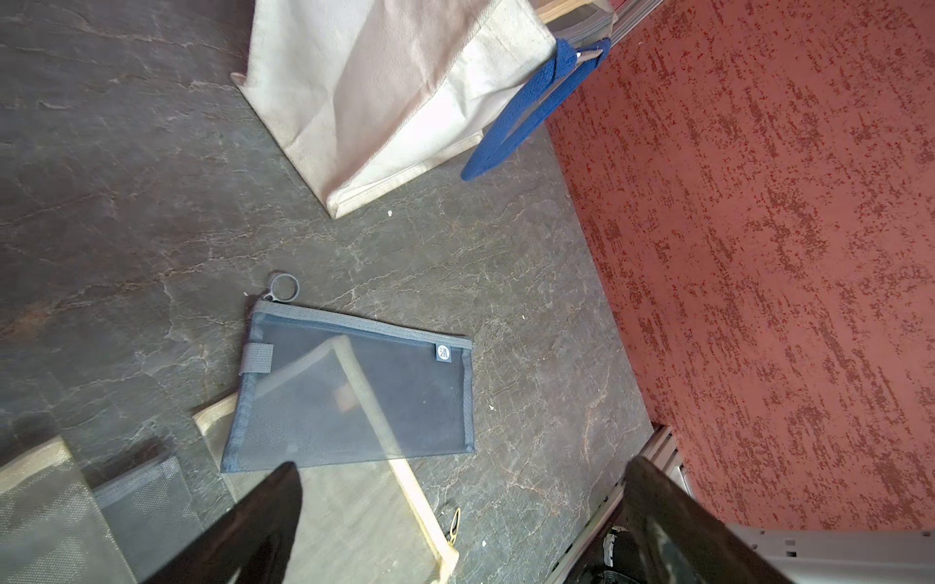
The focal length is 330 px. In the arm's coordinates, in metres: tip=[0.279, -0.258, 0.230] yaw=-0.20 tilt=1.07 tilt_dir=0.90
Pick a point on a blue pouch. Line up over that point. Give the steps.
Blue pouch: pixel (354, 394)
Spot straight below the gripper: (282, 459)
Error right in the picture: about 0.049 m
Error up in the picture: about 0.048 m
Picture right, in the arm's axes = (cos(yaw), sin(yaw)) = (cos(-0.20), sin(-0.20)) = (0.980, -0.199)
Picture up, in the arm's axes = (-sin(yaw), cos(yaw)) = (0.199, 0.980)
Move = error right * picture right + error up * picture up = 0.049 * (0.980, -0.199) + 0.048 * (0.199, 0.980) = (0.058, 0.037) m
Target = tip + move = (0.279, -0.258) + (0.058, 0.037) = (0.337, -0.221) m
Distance to move = sqrt(0.058^2 + 0.037^2) = 0.069 m
Lined up before the move (within 0.02 m)? 0.069 >= 0.02, so no
